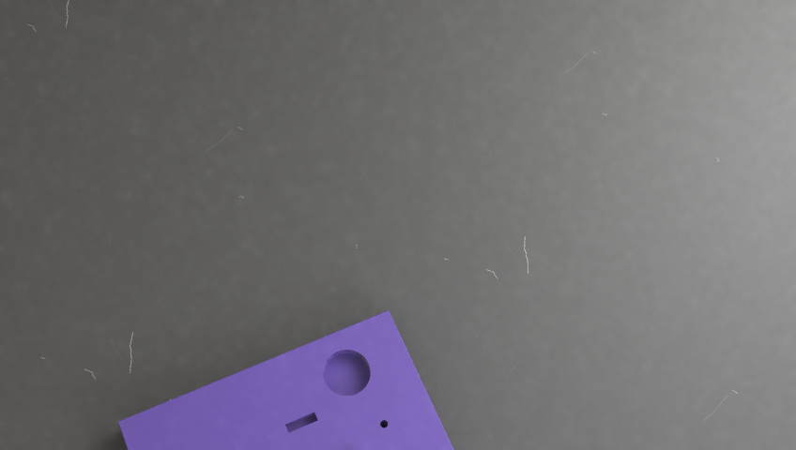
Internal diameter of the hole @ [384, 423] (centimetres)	0.5 cm
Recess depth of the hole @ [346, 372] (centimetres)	1.0 cm
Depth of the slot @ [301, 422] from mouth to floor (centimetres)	0.6 cm
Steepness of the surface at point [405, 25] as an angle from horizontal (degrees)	0°
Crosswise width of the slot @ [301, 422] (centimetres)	0.6 cm
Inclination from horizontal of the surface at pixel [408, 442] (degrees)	0°
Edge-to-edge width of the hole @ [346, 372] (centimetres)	3.4 cm
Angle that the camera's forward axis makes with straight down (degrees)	24°
